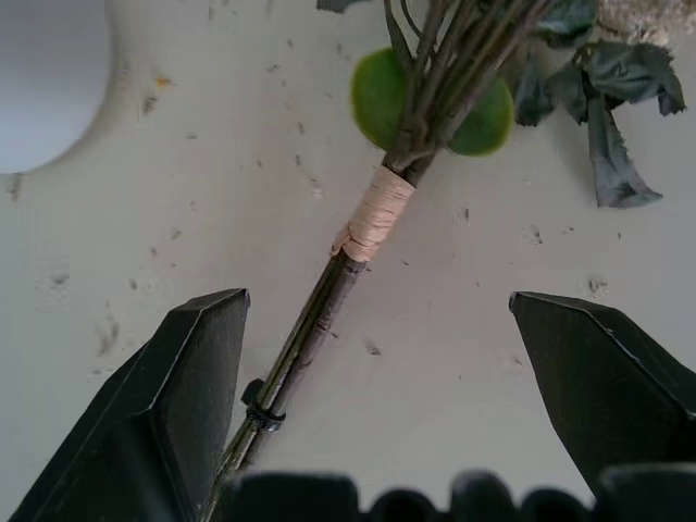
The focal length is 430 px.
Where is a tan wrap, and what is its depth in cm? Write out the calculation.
Pixel: (374, 214)
Opposite edges: (350, 257), (398, 177)
Size in the image = sqrt((398 - 350)**2 + (257 - 177)**2) = 93 px
Actual size ~ 2.9 cm
Distance = focal length * actual size / size in the image = 430 * 2.9 / 93 = 13.4 cm
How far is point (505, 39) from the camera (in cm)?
11.4
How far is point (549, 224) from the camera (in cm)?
14.5
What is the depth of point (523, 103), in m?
0.137
